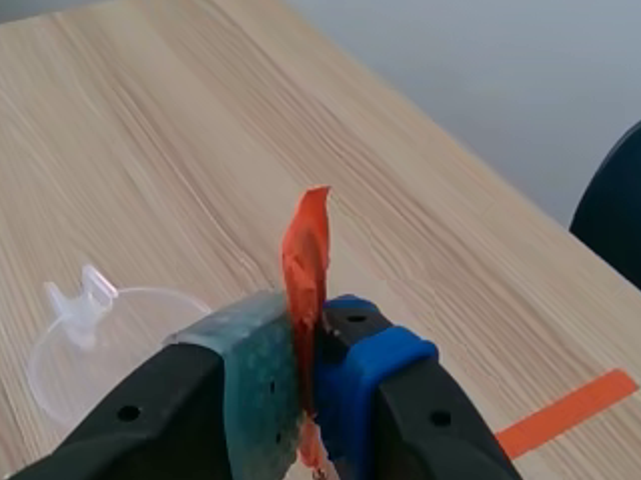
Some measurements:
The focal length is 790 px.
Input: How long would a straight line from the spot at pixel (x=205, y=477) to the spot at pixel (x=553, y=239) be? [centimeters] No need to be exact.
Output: 51 centimeters
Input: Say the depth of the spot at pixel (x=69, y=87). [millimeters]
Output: 745 millimeters
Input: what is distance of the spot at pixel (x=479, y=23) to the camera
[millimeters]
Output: 985 millimeters
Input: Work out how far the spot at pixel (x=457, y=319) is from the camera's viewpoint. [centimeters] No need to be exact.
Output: 51 centimeters
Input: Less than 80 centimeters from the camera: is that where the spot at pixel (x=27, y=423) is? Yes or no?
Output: Yes
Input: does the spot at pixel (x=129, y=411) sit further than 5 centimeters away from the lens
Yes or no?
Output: Yes
